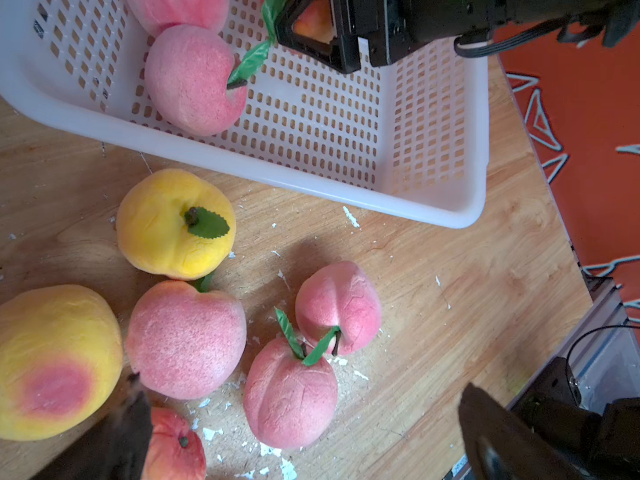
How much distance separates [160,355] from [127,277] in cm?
8.7

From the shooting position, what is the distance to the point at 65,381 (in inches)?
5.91

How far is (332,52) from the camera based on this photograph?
8.58 inches

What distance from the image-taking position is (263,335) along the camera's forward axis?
0.274m

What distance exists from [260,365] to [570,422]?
15.51 inches

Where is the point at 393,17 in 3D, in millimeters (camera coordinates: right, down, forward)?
(43, -125, 181)

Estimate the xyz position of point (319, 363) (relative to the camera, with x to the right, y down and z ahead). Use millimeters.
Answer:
(-2, 91, 233)

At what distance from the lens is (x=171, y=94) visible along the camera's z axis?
0.205 meters

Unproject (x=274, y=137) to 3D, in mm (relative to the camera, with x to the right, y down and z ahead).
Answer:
(-47, -97, 296)

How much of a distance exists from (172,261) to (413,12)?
0.212 meters

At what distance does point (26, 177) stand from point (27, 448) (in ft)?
0.595

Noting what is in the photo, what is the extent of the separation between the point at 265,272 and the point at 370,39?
19.4cm

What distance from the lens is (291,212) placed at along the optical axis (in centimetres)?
30.1

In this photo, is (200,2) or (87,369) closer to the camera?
(87,369)

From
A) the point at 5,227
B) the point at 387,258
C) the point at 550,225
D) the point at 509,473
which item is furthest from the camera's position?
the point at 550,225

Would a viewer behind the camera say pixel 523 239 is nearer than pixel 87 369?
No

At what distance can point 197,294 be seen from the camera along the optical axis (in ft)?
0.652

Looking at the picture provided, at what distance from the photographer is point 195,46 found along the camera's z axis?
0.204m

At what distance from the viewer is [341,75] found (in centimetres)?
34.3

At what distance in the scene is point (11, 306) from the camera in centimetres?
15.3

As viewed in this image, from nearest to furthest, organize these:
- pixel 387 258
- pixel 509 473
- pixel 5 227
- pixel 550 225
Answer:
pixel 509 473
pixel 5 227
pixel 387 258
pixel 550 225

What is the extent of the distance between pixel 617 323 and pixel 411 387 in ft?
1.504

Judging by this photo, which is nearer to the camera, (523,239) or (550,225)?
(523,239)
